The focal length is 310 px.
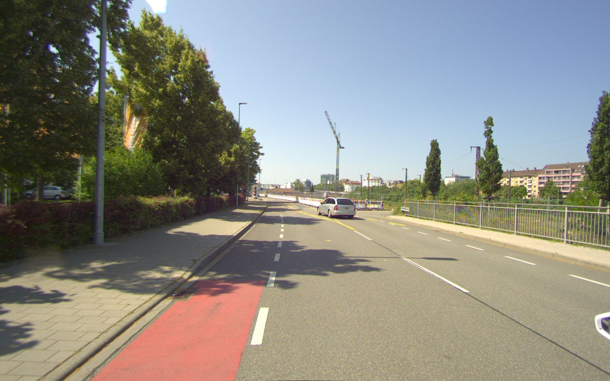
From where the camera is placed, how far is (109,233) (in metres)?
8.52

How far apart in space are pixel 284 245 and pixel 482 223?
11939 mm

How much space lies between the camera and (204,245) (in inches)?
314

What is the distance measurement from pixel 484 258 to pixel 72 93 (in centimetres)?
1167

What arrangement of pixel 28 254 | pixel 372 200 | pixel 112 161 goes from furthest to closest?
pixel 372 200 > pixel 112 161 > pixel 28 254

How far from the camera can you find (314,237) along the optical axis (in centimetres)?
1084

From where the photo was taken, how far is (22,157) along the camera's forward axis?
7100 millimetres

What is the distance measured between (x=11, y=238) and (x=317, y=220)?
13416 millimetres

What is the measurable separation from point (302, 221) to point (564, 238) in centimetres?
1097

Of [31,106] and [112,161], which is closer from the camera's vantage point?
[31,106]

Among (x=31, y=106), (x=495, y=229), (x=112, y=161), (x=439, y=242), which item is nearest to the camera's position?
(x=31, y=106)

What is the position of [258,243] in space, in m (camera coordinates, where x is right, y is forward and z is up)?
(-1.44, 9.28, -1.45)

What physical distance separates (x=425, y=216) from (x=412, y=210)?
1.92m

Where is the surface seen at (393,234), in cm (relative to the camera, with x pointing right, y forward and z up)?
(341, 1234, -158)

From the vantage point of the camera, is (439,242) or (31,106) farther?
(439,242)

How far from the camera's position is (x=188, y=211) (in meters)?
15.4

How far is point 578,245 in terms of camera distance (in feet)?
33.0

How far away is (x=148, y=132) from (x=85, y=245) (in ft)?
36.1

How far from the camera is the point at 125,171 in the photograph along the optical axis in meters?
13.1

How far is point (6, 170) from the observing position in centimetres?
832

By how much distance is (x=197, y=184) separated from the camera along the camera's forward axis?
1827 centimetres

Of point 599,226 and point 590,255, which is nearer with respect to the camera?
point 590,255

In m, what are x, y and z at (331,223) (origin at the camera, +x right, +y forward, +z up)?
(1.27, 16.18, -1.52)
